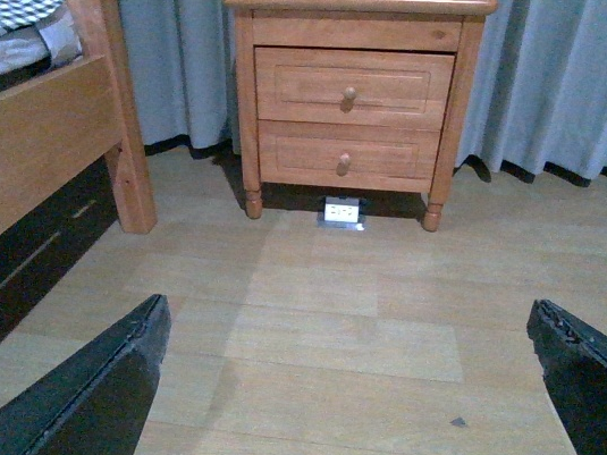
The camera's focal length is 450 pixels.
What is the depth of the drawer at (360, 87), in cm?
86.7
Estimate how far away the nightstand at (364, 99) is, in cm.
86.6
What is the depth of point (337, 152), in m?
0.939
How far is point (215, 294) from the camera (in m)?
0.878
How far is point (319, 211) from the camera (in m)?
1.134
